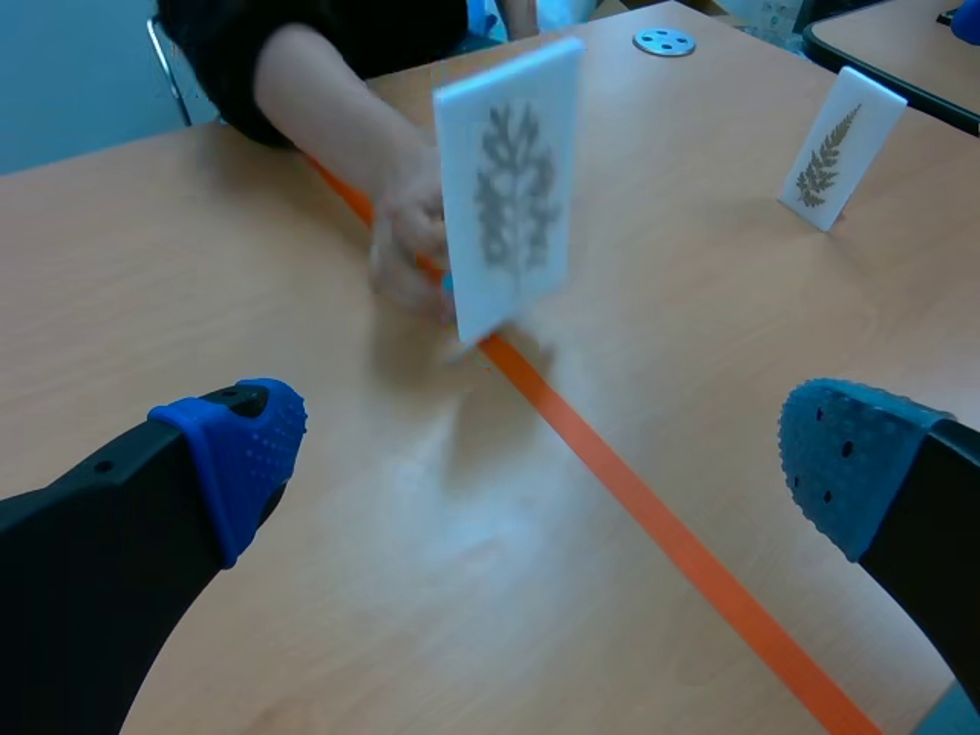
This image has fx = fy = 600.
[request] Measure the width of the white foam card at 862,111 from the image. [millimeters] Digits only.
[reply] 55
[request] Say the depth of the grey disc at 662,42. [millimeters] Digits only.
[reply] 741
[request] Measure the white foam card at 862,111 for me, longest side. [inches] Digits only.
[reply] 4.5
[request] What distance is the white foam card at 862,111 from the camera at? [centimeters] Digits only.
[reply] 44.0
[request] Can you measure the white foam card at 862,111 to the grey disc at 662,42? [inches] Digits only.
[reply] 14.9
